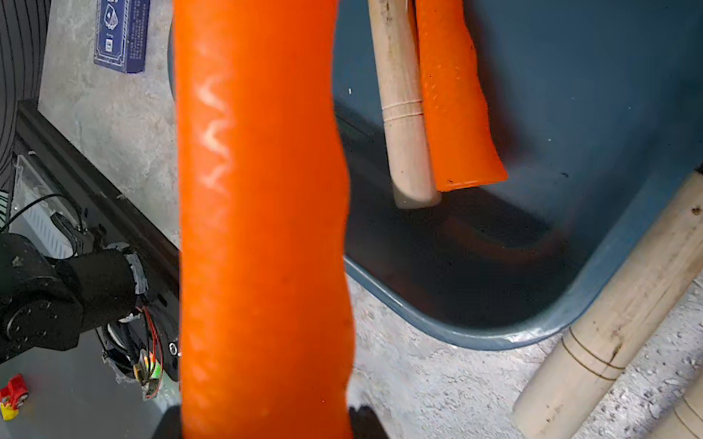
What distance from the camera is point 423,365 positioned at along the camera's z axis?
0.296 m

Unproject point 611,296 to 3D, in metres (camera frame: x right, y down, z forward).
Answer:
(0.102, 0.027, 0.222)

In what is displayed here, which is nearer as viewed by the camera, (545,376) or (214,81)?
(214,81)

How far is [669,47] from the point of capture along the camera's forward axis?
213mm

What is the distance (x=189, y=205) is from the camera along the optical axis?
68 mm

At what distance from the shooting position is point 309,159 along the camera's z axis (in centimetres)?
6.8

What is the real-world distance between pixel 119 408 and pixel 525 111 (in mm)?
463

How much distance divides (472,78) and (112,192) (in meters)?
0.369

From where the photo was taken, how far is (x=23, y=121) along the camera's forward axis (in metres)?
0.535

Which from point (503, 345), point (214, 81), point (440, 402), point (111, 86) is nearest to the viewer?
point (214, 81)

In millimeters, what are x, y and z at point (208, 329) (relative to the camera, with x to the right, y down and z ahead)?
(-21, 15, 71)

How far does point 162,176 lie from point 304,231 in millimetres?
372

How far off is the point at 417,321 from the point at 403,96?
108mm

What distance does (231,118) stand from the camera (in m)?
0.063

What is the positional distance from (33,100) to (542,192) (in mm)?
592

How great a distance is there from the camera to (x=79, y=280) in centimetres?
37.6

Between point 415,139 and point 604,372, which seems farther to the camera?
point 415,139

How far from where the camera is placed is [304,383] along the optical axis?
75 mm

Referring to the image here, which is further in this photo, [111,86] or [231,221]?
[111,86]

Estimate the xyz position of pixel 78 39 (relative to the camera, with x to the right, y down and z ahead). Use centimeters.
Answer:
(-29.1, -17.9, 45.5)

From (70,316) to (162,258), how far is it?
89 millimetres

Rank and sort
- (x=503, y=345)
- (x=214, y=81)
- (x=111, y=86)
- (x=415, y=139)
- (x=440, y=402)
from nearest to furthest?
(x=214, y=81)
(x=503, y=345)
(x=415, y=139)
(x=440, y=402)
(x=111, y=86)

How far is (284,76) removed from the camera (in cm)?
6.3
